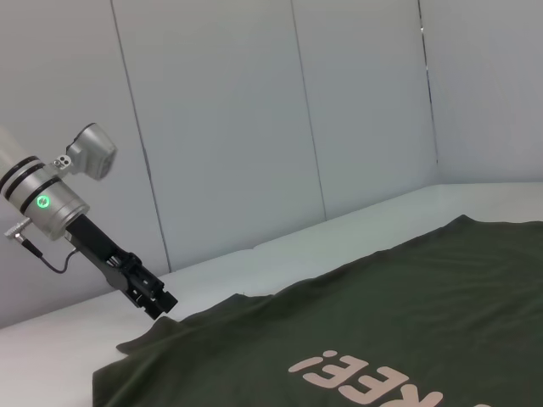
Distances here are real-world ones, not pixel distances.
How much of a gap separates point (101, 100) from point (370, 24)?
2.254 feet

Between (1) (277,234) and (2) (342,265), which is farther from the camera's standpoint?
(1) (277,234)

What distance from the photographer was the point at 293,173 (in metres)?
1.148

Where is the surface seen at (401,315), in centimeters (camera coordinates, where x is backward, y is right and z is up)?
(-54.6, 13.3, -11.6)

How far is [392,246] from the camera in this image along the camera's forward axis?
33.26 inches

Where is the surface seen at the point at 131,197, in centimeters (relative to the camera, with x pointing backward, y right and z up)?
(-94.4, -26.4, 1.4)

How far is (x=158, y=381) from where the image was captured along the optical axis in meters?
0.482

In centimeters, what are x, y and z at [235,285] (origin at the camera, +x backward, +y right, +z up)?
(-78.7, -6.3, -12.2)

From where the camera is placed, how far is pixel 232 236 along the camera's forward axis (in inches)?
41.65

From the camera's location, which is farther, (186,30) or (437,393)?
(186,30)

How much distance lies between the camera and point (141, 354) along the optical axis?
538 mm

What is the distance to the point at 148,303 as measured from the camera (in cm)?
62.5

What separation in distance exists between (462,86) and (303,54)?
0.421 m

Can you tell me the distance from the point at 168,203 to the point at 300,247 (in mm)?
265

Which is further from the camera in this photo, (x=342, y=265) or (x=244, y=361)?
(x=342, y=265)

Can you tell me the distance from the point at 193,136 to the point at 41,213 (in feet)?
1.464

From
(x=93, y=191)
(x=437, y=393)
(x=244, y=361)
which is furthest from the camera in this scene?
(x=93, y=191)

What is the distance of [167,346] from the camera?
1.777ft

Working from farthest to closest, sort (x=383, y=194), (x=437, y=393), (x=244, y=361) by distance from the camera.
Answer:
(x=383, y=194) → (x=244, y=361) → (x=437, y=393)

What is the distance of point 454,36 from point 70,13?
878 millimetres

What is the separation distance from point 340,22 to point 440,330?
0.901 metres

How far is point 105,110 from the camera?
91.8cm

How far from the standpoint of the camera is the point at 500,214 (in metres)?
0.925
